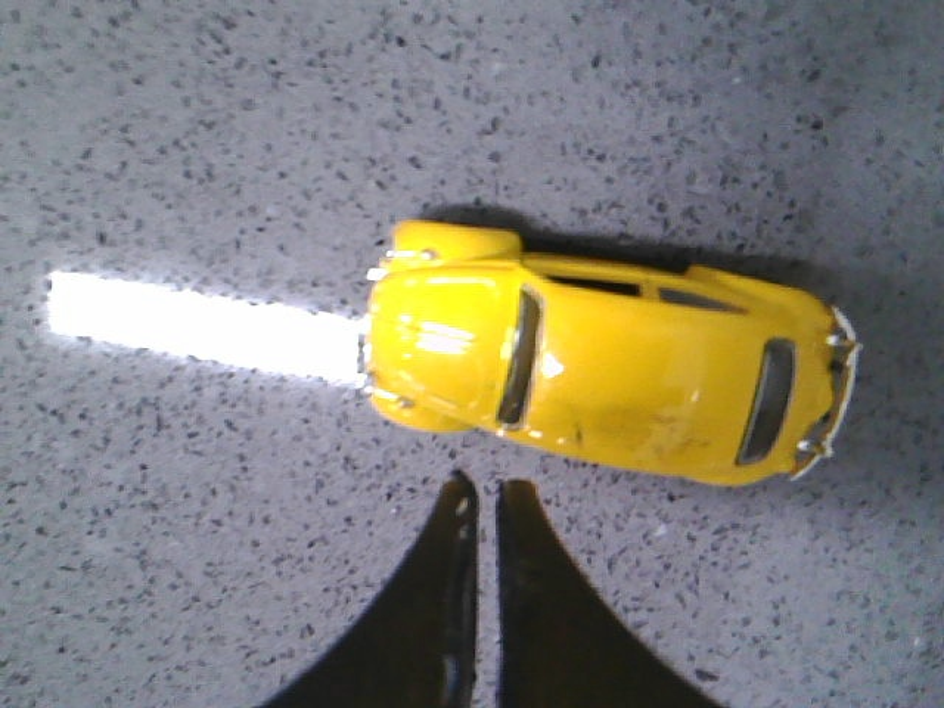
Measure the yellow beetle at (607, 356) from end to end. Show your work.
Real size ≈ 10.5 cm
Opposite edges: (369, 312), (846, 401)
Size in pixels = √((846 - 369)² + (401 - 312)²) = 485 px
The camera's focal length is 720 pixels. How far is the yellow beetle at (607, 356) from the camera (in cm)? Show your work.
Depth = focal length × real size / size in pixels = 720 × 10.5 / 485 = 15.6 cm
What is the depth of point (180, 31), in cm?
17.6
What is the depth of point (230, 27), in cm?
17.5
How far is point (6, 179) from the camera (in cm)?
18.6
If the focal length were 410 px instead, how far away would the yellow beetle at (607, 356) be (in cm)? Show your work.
Depth = focal length × real size / size in pixels = 410 × 10.5 / 485 = 8.9 cm
